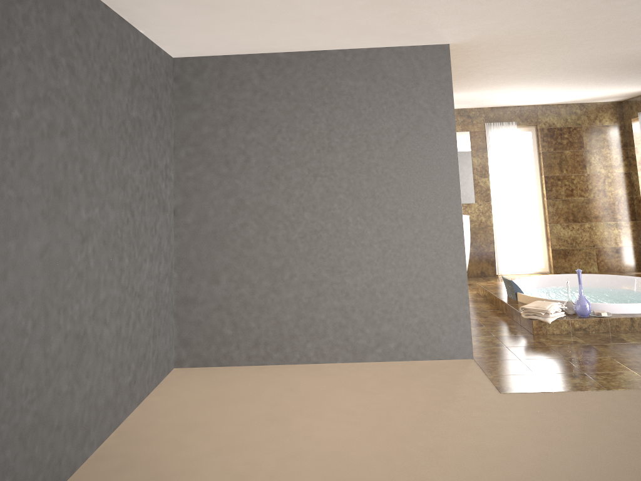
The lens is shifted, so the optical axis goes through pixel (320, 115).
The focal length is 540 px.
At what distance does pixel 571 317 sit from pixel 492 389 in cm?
172

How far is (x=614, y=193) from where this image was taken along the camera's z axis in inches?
315

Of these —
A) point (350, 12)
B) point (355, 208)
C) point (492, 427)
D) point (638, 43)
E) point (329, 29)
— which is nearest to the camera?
point (492, 427)

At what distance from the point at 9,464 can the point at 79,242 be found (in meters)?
0.99

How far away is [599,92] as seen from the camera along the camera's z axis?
287 inches

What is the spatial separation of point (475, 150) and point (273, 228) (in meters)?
4.69

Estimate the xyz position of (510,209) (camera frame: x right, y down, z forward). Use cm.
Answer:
(282, 139, 802)

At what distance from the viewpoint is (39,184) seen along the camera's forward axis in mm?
2476

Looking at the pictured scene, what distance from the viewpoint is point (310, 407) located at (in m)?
3.36

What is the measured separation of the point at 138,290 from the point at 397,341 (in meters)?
2.00

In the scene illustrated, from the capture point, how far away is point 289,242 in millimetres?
4345

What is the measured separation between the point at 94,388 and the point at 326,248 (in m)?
1.94

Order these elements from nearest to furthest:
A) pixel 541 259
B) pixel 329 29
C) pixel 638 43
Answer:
pixel 329 29 → pixel 638 43 → pixel 541 259

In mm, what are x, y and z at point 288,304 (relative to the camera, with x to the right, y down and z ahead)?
(-255, 1486, 4277)

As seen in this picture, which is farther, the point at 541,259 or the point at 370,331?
the point at 541,259

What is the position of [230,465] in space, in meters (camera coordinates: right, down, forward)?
(-0.45, 1.73, 2.67)

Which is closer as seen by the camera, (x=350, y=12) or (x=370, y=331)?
(x=350, y=12)

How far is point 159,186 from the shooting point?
4094 mm

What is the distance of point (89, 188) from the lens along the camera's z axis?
9.73ft

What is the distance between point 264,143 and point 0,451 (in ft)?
8.87

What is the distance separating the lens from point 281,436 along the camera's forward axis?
298 cm

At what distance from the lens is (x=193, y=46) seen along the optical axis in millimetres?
4284

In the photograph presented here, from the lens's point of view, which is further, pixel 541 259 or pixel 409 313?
pixel 541 259
